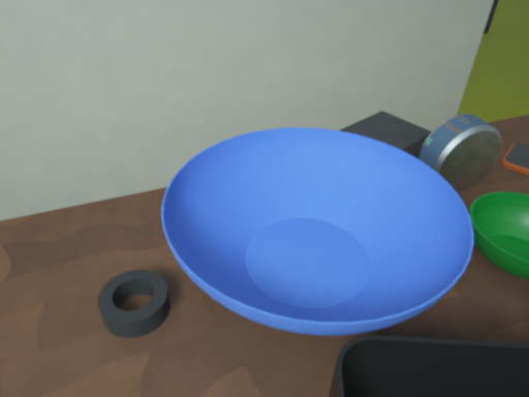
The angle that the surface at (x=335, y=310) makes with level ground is 31 deg.
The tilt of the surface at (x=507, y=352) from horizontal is 88 deg.
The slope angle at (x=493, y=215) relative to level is 56 deg.
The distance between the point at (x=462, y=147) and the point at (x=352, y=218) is 13.7 cm.
